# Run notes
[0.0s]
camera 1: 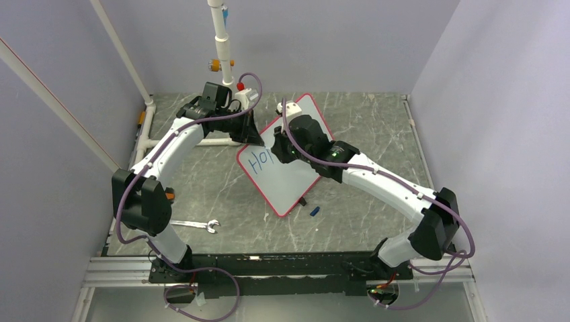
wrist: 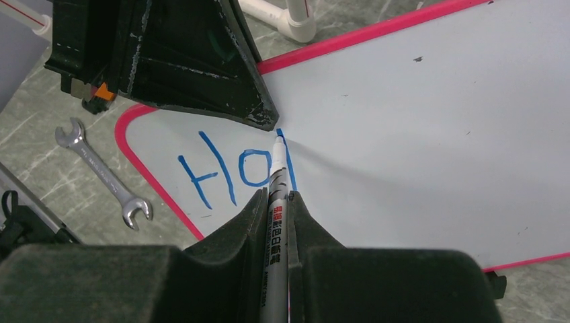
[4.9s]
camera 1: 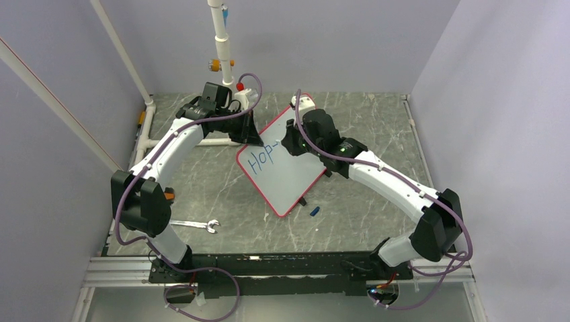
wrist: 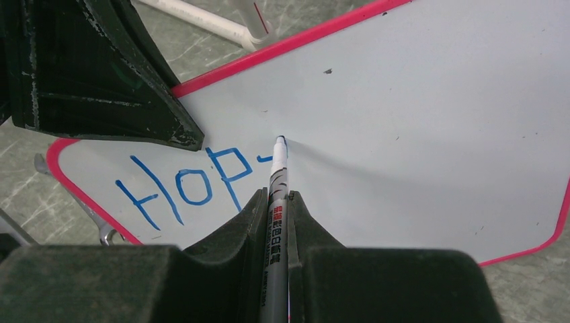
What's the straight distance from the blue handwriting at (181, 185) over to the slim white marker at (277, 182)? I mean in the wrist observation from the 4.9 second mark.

~8.6cm

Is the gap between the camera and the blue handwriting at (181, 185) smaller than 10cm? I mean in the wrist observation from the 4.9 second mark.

Nope

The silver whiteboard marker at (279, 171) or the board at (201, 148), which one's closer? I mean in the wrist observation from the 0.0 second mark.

The silver whiteboard marker

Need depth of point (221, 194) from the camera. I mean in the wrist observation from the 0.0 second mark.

~21.6cm

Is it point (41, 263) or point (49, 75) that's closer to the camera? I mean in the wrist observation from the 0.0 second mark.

Point (41, 263)

